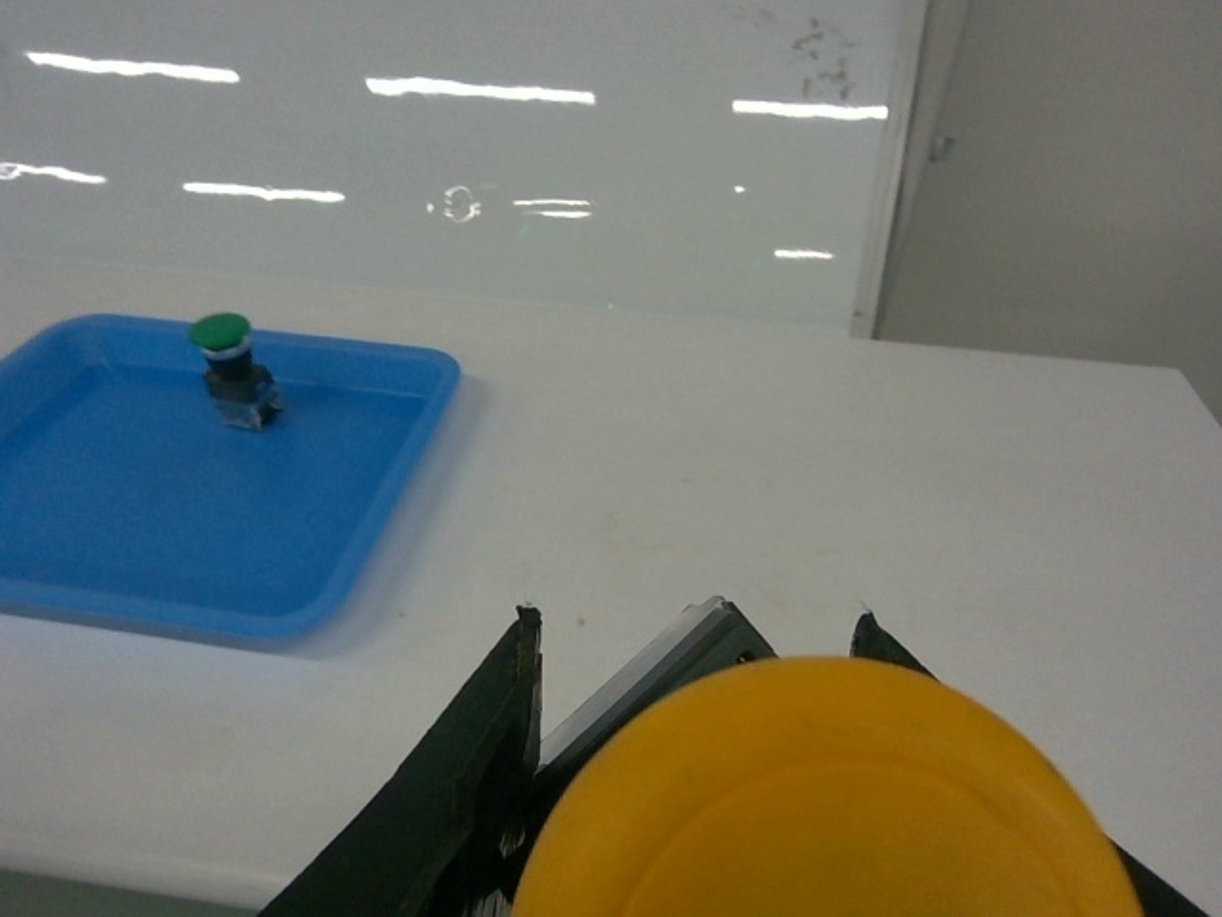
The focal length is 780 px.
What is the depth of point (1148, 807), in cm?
37.0
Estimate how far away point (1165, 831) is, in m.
0.36
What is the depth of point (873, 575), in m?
0.47
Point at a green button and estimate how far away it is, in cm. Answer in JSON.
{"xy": [218, 333], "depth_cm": 50.0}
